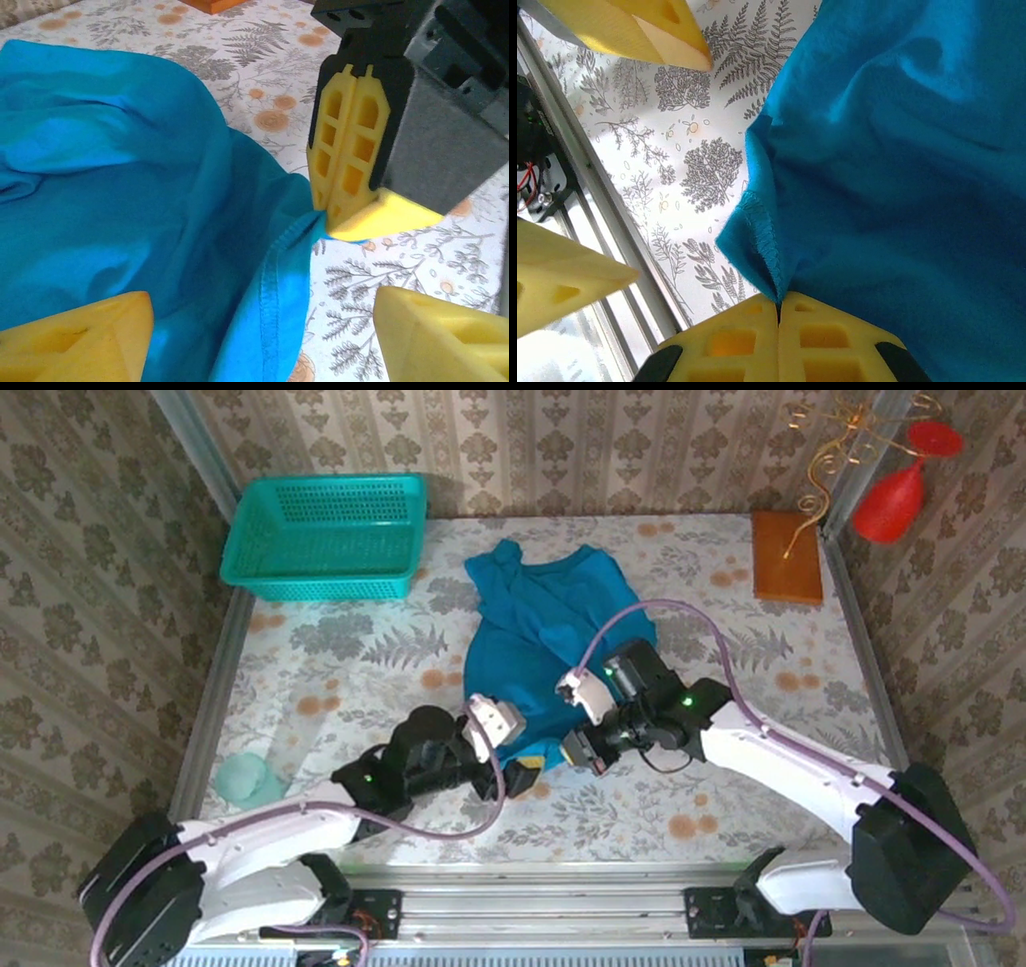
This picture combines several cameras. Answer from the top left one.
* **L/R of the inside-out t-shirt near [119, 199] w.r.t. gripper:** Left
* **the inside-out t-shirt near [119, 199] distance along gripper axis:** 16.2 cm
